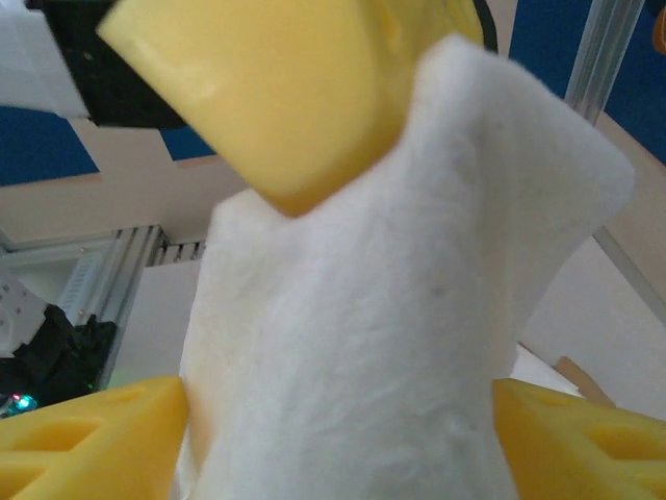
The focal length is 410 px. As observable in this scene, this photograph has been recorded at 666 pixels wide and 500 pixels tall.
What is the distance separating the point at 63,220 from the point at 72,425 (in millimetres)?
791

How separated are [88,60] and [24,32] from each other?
2.5 centimetres

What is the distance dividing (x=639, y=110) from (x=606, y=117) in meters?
0.068

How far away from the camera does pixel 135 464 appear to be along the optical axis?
0.072m

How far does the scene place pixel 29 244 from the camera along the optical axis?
751 mm

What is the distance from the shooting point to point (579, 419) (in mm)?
71

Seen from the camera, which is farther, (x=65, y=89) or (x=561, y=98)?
(x=561, y=98)

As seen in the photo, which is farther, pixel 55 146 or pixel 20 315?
pixel 55 146

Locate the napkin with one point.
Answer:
(384, 311)

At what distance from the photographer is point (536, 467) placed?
0.073 m

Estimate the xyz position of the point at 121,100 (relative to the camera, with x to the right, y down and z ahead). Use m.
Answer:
(-0.096, -0.069, 0.186)

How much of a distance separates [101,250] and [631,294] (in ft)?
2.692

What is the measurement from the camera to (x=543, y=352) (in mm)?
485

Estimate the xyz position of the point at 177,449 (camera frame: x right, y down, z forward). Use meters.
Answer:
(-0.034, 0.044, 0.090)

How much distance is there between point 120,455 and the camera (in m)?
0.067

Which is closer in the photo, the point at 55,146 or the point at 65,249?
the point at 55,146

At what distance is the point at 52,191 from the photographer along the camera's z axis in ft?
2.225

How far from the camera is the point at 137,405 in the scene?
75 millimetres
